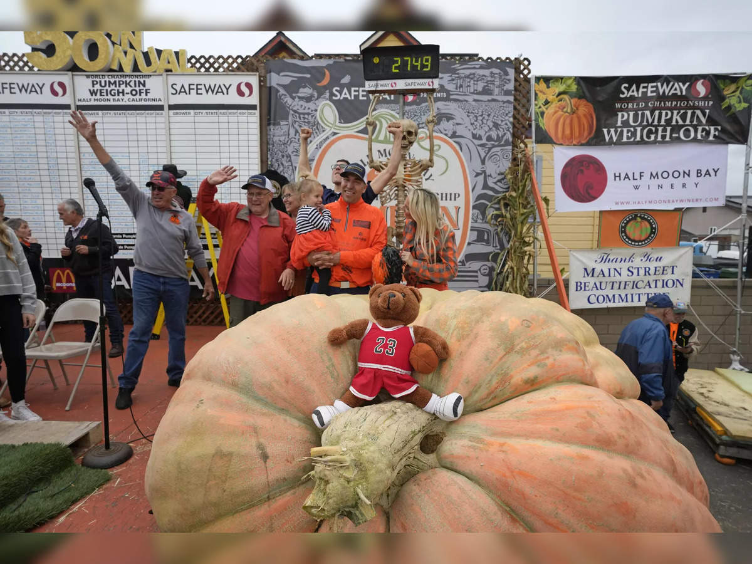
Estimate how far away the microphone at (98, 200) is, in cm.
294.5
